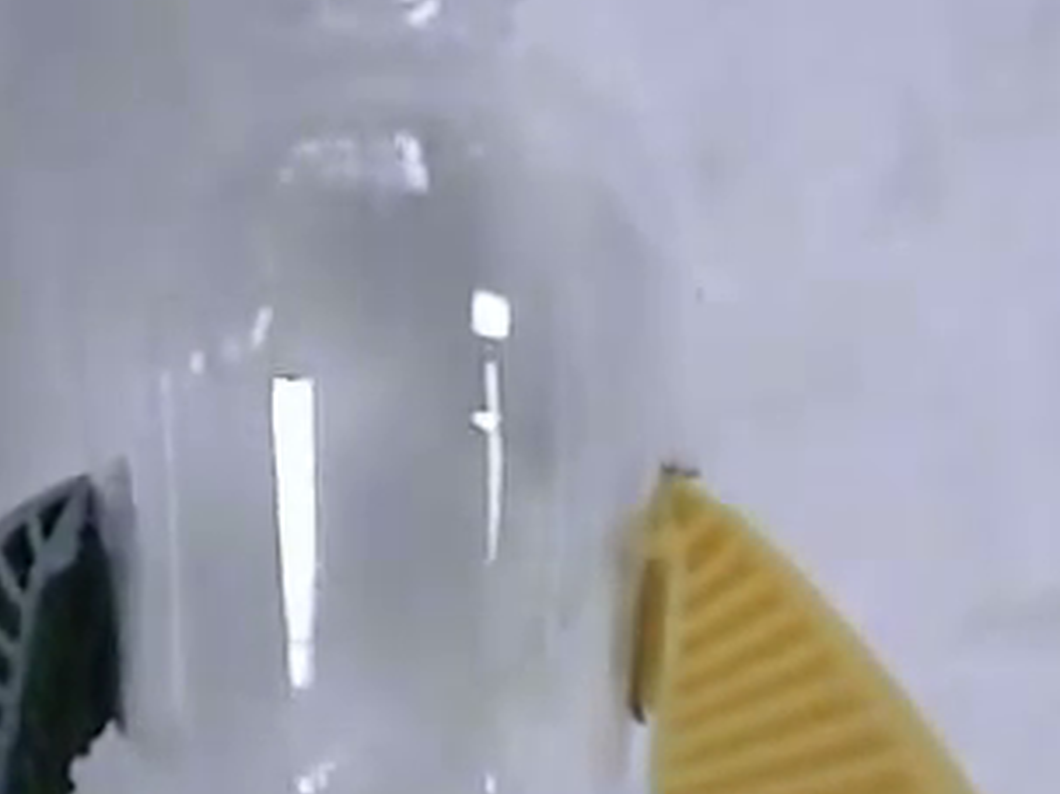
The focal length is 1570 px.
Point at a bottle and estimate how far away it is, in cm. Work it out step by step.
Position in the image: (407, 351)
Endpoints: (131, 453), (652, 466)
Apparent size = √((652 - 131)² + (466 - 453)²) = 521 px
Real size ≈ 4.4 cm
Distance = focal length × real size / apparent size = 1570 × 4.4 / 521 = 13.3 cm
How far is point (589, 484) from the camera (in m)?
0.133
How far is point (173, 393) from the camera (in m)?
0.132
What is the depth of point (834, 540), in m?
0.140
